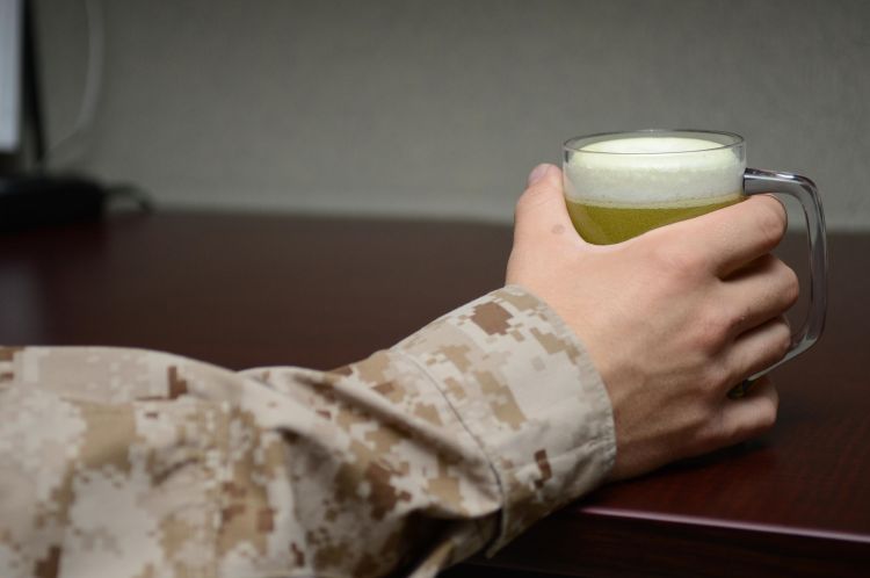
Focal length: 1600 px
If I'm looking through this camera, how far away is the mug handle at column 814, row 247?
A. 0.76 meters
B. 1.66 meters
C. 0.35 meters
A.
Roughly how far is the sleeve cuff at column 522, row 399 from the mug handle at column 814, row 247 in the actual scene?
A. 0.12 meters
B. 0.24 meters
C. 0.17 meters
C.
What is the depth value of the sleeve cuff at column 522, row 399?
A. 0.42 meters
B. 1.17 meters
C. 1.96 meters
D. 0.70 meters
D.
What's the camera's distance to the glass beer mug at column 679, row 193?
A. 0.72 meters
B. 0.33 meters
A.
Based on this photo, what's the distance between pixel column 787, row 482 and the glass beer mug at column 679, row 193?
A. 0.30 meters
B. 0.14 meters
B.
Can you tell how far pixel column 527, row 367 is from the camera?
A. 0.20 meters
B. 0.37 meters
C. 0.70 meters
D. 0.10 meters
C.
